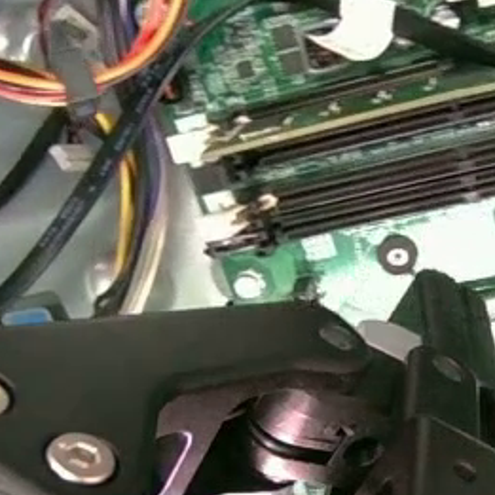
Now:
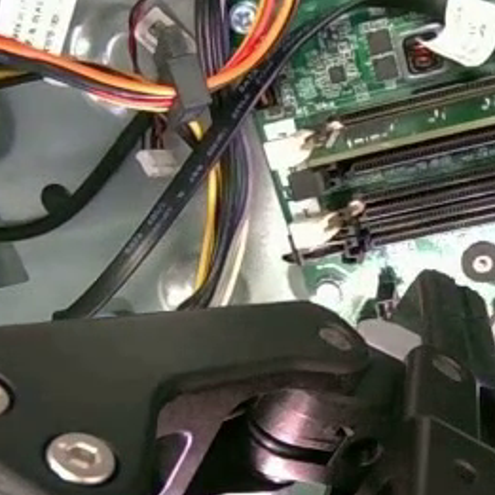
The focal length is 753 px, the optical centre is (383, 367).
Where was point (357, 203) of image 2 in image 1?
[269, 197]
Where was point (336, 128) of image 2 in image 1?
[242, 122]
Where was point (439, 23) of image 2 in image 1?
[336, 18]
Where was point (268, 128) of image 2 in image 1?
[179, 122]
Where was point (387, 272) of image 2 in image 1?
[305, 265]
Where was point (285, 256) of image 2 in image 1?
[205, 250]
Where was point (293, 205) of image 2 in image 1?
[208, 200]
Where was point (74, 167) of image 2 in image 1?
out of view
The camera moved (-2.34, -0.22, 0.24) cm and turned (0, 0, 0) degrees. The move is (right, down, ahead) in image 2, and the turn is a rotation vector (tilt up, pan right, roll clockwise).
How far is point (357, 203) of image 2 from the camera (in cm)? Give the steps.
In image 1: (269, 197)
Lens distortion: small
Corrected for the turn = (269, 197) rotated by (0, 0, 0) degrees = (269, 197)
Disparity in x = 269 − 357 = -88 px
Pixels from centre = 269 − 383 = -114 px
Depth = (focal length × move right − pixels from centre × move ahead) ÷ disparity = (753 × (-2.34) − (-114) × 0.24) ÷ (-88) = (-1762.02 − (-27.36)) ÷ (-88) = -1734.66 ÷ (-88) = 19.7 cm
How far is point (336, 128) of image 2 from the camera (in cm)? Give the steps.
In image 1: (242, 122)
Lens distortion: small
Corrected for the turn = (242, 122) rotated by (0, 0, 0) degrees = (242, 122)
Disparity in x = 242 − 336 = -94 px
Pixels from centre = 242 − 383 = -141 px
Depth = (focal length × move right − pixels from centre × move ahead) ÷ disparity = (753 × (-2.34) − (-141) × 0.24) ÷ (-94) = (-1762.02 − (-33.84)) ÷ (-94) = -1728.18 ÷ (-94) = 18.4 cm
